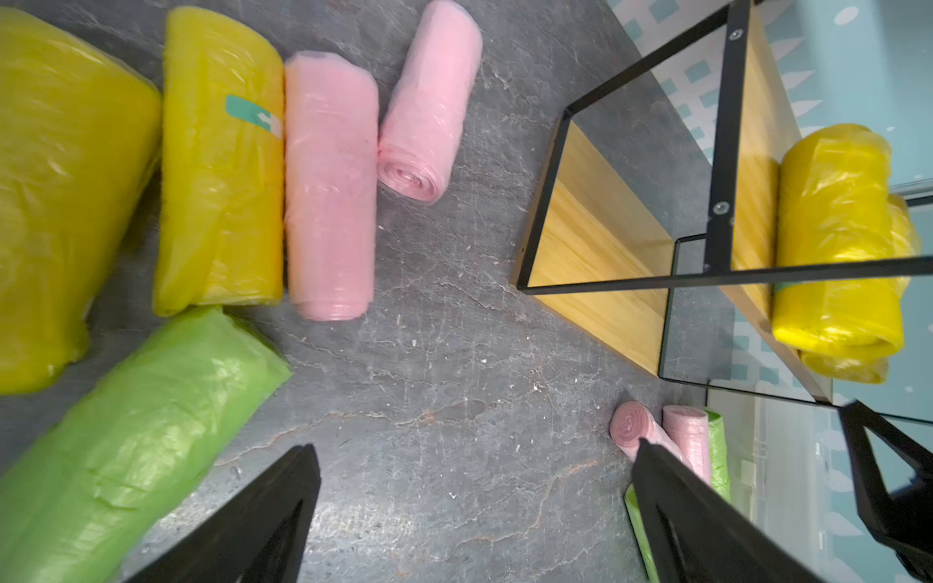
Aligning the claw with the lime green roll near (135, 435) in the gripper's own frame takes 0.134 m left and 0.021 m down.
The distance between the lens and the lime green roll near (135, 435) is 0.130 m.
